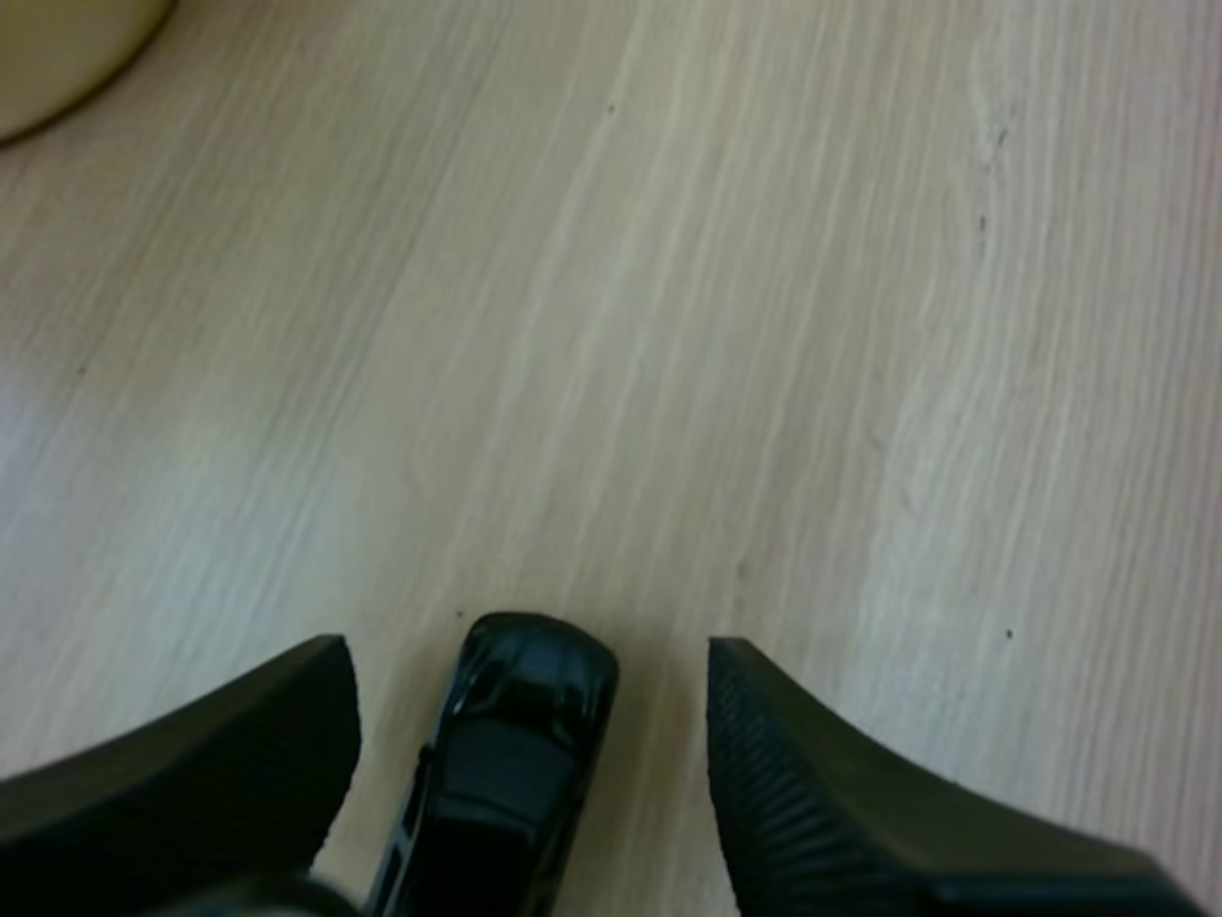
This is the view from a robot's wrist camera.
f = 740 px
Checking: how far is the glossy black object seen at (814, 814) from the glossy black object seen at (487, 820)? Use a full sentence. As the crow flies, the glossy black object seen at (814, 814) to the glossy black object seen at (487, 820) is 0.056 m.
